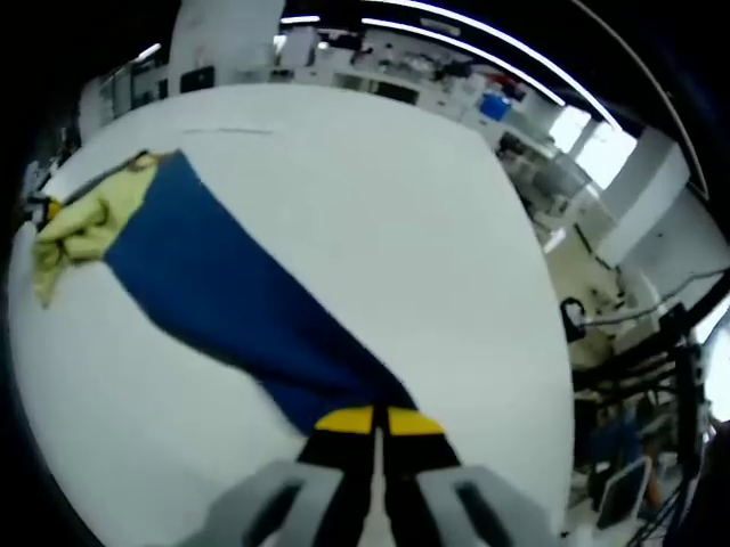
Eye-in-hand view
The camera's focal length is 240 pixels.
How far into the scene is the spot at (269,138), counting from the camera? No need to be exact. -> I'd estimate 29 cm.
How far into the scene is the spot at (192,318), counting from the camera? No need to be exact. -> I'd estimate 12 cm.
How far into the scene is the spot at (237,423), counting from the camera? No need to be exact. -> I'd estimate 11 cm.
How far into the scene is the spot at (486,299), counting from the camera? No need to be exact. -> I'd estimate 20 cm.
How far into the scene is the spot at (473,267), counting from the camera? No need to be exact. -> I'd estimate 22 cm.
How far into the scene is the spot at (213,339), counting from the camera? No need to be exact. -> I'd estimate 12 cm.
